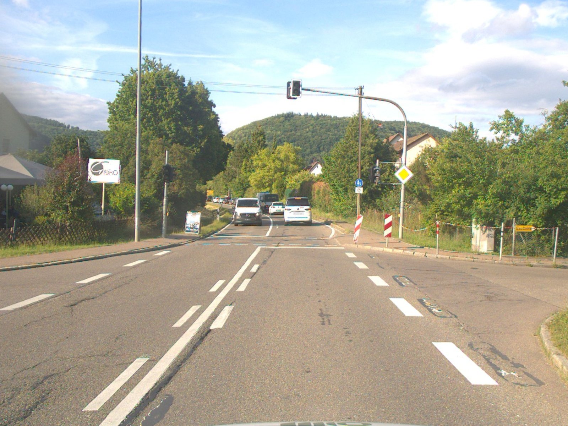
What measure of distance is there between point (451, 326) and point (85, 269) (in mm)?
10024

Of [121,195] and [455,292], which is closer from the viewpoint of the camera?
[455,292]

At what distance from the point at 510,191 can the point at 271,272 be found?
1209 cm

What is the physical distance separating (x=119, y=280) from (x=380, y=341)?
717cm

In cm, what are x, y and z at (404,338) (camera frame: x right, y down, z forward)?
(142, 140, 670)

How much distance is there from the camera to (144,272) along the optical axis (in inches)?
531

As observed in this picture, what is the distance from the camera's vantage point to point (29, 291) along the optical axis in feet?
35.7

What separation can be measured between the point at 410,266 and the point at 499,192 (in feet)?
24.5

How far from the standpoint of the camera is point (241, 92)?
41212 millimetres

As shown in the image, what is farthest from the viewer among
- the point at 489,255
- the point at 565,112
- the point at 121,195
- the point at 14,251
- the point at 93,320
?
the point at 121,195

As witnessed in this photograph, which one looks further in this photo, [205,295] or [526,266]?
[526,266]

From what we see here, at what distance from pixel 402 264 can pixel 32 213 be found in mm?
16569

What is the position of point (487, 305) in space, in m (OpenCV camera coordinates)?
(3.22, 1.40, 9.01)

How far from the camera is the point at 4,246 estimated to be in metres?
19.1

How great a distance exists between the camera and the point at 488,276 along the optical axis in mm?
13480

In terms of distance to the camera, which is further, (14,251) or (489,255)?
(489,255)

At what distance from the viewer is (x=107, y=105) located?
65.6 metres

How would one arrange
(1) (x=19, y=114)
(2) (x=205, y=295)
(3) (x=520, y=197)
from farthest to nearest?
(1) (x=19, y=114)
(3) (x=520, y=197)
(2) (x=205, y=295)

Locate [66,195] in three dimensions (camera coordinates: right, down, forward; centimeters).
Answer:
(-844, -65, 2243)

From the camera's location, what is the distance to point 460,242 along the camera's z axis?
23.7m

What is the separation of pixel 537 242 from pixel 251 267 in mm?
11605

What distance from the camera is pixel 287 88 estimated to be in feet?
79.6

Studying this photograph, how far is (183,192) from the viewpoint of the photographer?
4069cm
